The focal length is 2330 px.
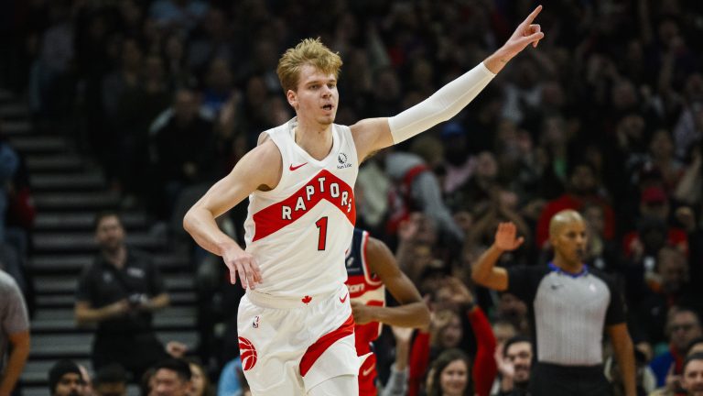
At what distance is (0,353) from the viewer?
15.2m

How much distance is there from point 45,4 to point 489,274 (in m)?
15.4

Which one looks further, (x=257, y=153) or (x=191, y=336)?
(x=191, y=336)

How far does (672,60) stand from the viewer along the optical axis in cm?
3077

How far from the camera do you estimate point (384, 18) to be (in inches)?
1307

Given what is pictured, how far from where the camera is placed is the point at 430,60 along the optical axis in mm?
31119

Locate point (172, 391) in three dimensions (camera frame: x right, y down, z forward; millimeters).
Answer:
(-1378, 1490, 17969)

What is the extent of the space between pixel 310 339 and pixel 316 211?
2.19 feet

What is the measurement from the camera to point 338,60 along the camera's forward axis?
12239 mm

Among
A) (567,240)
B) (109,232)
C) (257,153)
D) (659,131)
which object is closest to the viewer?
(257,153)

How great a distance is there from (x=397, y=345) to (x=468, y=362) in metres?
0.62

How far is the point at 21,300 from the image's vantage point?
15009 mm

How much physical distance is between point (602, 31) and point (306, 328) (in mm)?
20483

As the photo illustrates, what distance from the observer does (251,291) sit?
40.3ft

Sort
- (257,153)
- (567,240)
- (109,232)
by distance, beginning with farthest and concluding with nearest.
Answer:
(109,232) → (567,240) → (257,153)

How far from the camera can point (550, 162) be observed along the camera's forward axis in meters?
27.1

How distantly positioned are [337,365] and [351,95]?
16.5 meters

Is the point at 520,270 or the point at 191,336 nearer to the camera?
the point at 520,270

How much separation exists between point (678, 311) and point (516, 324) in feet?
5.21

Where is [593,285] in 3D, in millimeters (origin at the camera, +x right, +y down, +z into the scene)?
(1774, 640, 17102)

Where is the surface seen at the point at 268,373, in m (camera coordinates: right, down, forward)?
(-0.43, 0.91, 12.14)

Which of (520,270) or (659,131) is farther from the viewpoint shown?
(659,131)

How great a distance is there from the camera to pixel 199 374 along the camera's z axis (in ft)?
63.2
